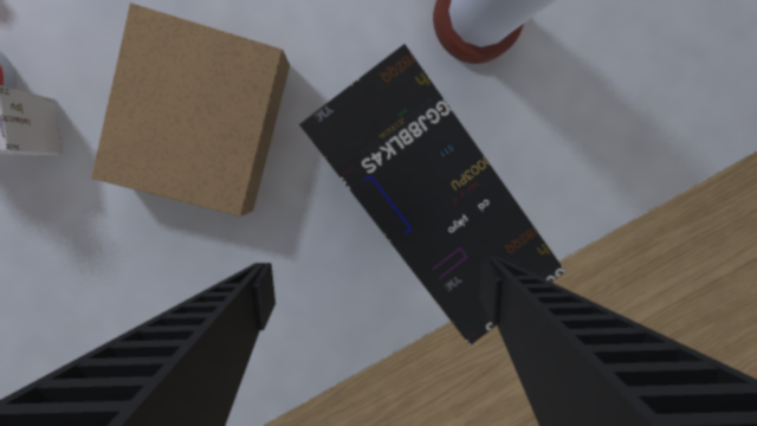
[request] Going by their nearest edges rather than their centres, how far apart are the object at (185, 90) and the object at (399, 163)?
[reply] 53 mm
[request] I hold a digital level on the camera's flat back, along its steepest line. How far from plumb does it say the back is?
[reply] 82°
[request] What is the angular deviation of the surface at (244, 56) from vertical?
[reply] 90°
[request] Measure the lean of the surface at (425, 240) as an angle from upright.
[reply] 90°
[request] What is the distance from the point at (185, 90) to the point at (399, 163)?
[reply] 262 mm
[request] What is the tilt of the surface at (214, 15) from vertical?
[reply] 90°
